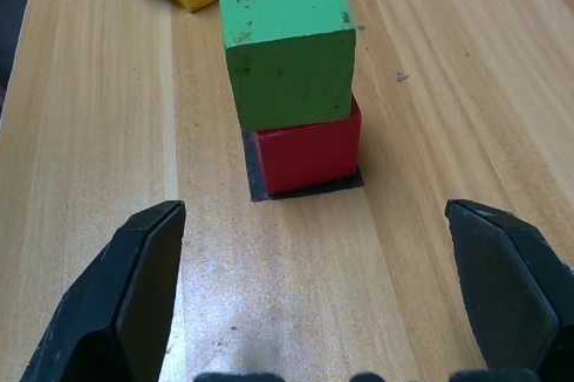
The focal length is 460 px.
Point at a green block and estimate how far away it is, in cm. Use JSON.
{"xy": [288, 26], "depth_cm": 13.8}
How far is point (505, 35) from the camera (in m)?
0.24
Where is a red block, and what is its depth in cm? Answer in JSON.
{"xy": [306, 155], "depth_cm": 18.1}
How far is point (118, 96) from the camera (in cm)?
23.8
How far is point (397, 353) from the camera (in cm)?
16.1
